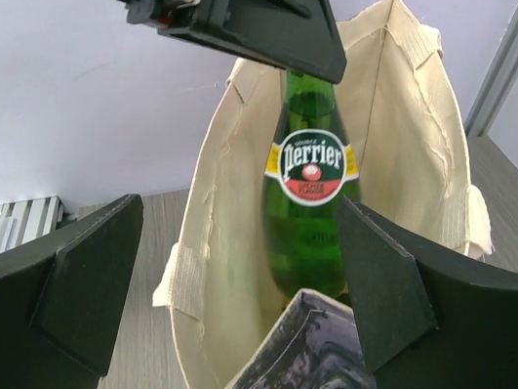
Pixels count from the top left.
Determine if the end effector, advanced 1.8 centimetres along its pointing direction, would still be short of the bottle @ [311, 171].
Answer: Yes.
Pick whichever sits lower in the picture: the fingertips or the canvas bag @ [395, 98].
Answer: The fingertips.
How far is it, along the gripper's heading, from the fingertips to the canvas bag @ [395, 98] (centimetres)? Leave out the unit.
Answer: 20.8
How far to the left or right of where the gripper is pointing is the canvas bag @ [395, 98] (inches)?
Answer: right 6.0
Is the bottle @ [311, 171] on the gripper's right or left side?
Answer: right
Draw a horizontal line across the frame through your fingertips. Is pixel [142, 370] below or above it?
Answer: Below.
